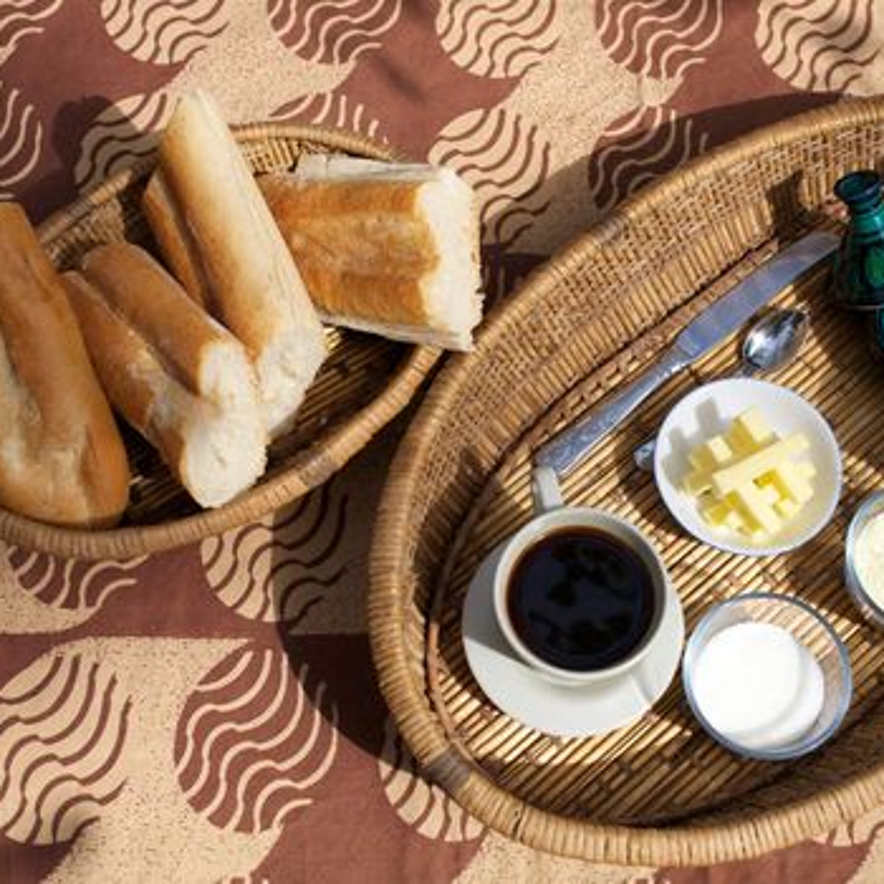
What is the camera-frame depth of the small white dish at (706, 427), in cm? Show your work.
Opposite edges: (652, 469), (843, 469)
Actual size across the line of sight ≈ 15.5 cm
Size in pixels = 843 − 652 = 191 px
Focal length ≈ 1140 px
Distance from the camera = focal length × actual size ÷ size in pixels = 1140 × 15.5 ÷ 191 = 92.5 cm
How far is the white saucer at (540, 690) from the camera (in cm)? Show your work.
Opposite edges: (461, 623), (675, 675)
Actual size across the line of sight ≈ 15.7 cm
Size in pixels = √((675 − 461)² + (675 − 623)²) = 220 px
Distance from the camera = focal length × actual size ÷ size in pixels = 1140 × 15.7 ÷ 220 = 81.4 cm
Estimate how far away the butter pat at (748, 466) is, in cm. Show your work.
Opposite edges: (715, 489), (795, 449)
Actual size across the line of sight ≈ 6.7 cm
Size in pixels = √((795 − 715)² + (489 − 449)²) = 89 px
Distance from the camera = focal length × actual size ÷ size in pixels = 1140 × 6.7 ÷ 89 = 85.8 cm
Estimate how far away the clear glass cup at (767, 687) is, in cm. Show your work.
Opposite edges: (681, 676), (853, 676)
Actual size across the line of sight ≈ 13.0 cm
Size in pixels = 853 − 681 = 172 px
Distance from the camera = focal length × actual size ÷ size in pixels = 1140 × 13.0 ÷ 172 = 86.2 cm
